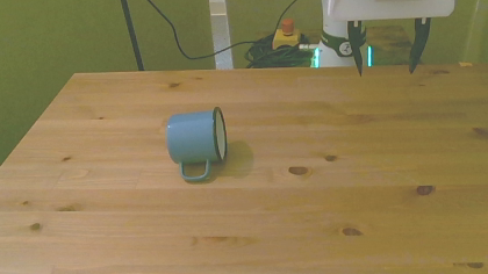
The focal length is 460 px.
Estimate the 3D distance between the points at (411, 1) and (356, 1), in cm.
8.6
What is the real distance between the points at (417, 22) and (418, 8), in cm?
2.6
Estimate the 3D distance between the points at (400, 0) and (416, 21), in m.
0.047
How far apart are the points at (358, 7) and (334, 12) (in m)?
0.038
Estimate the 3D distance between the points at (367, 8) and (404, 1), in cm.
5.7
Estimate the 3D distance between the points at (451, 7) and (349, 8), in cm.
15.8
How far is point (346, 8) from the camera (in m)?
0.716
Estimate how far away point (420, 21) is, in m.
0.728
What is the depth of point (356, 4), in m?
0.712
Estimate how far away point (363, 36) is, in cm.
74.2
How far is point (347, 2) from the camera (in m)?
0.712
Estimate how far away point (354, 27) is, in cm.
73.6
